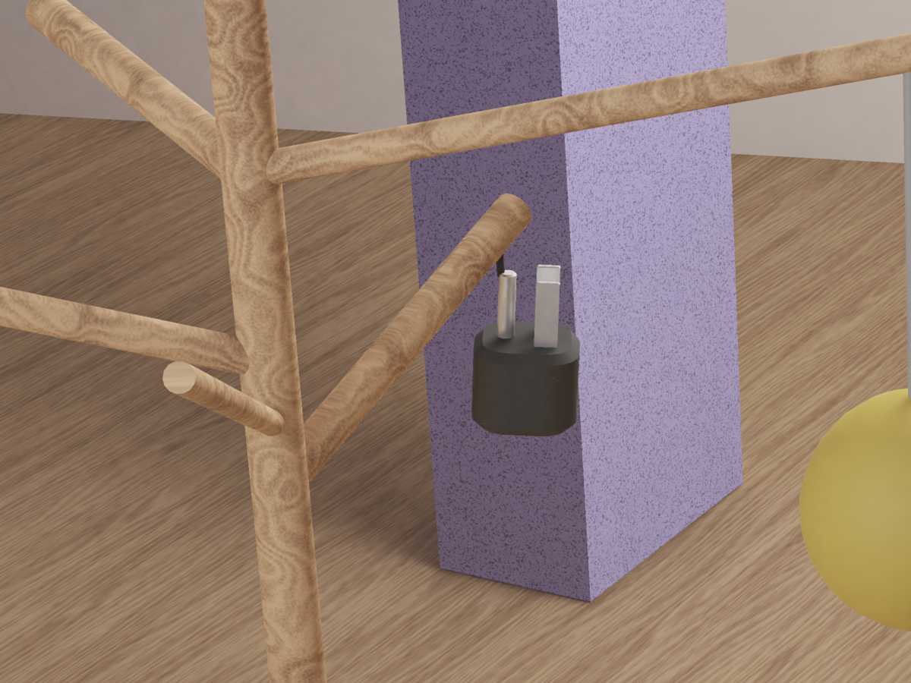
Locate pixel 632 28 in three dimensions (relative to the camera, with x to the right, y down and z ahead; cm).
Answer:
(16.1, -28.4, 299.3)

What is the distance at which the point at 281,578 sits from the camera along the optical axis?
32.85 inches

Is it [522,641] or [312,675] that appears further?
[522,641]

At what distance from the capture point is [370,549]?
3.239 meters

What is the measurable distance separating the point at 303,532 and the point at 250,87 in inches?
4.65

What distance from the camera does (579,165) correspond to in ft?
9.682

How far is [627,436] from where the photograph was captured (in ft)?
10.176

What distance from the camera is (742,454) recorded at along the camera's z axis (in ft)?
11.132

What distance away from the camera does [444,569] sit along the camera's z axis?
318.1 cm

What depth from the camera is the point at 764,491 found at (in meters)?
3.304

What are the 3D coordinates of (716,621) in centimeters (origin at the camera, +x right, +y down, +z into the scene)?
(24.1, 25.9, 304.3)

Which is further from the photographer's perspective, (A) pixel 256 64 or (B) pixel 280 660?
(B) pixel 280 660

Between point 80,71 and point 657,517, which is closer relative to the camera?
point 657,517

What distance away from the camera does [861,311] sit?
374.1 cm

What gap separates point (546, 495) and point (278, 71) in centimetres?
152.9

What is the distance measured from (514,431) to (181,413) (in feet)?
8.913

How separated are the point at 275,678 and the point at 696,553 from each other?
2.353m
